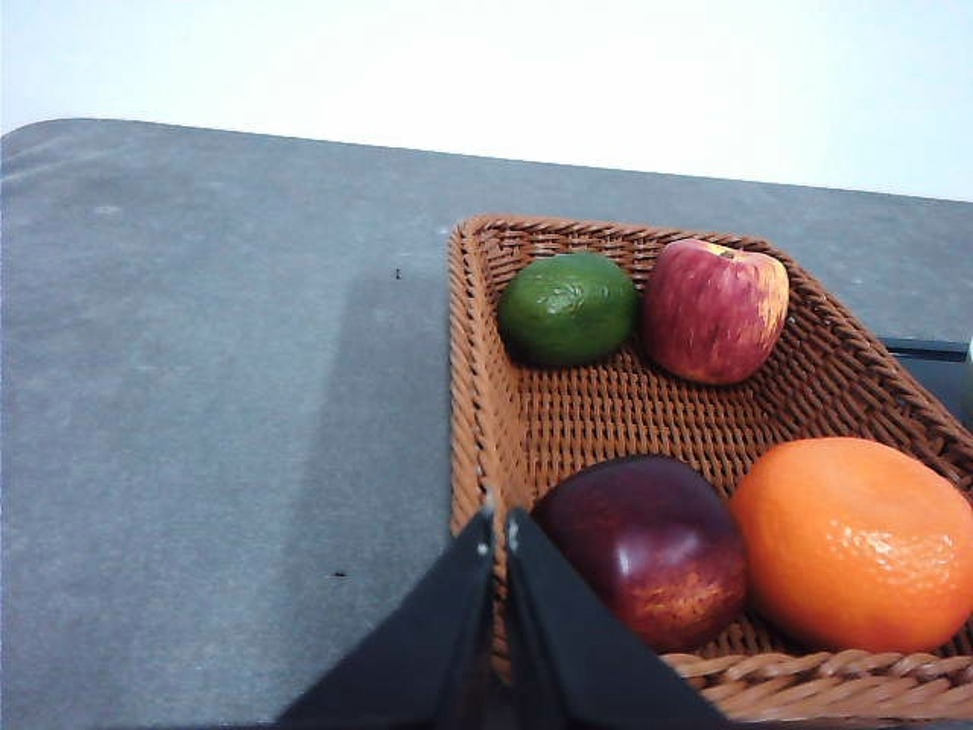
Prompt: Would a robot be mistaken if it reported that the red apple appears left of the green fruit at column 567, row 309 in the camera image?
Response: yes

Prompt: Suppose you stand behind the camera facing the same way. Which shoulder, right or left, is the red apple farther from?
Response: left

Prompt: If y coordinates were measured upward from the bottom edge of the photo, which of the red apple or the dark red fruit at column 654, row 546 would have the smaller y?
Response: the dark red fruit

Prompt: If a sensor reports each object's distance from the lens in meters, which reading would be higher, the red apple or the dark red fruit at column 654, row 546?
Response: the red apple

